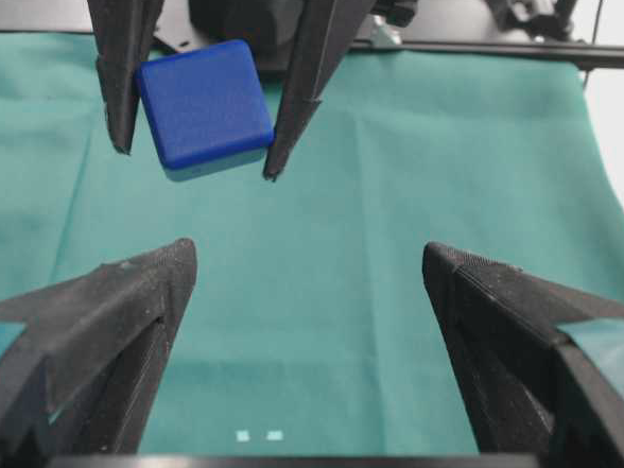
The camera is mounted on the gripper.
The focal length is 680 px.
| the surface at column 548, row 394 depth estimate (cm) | 10.1 |
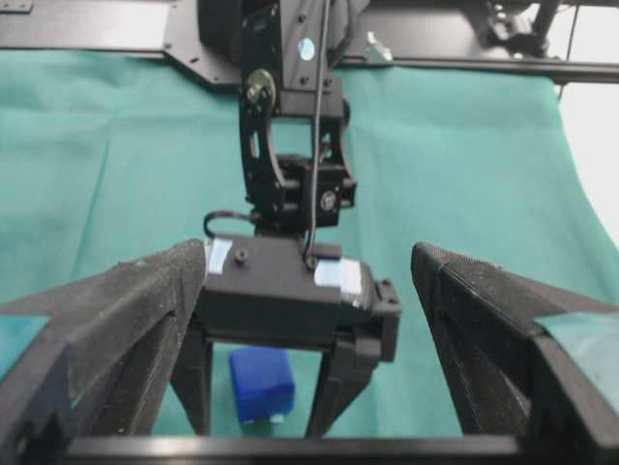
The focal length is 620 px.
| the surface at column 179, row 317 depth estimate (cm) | 14.6 |
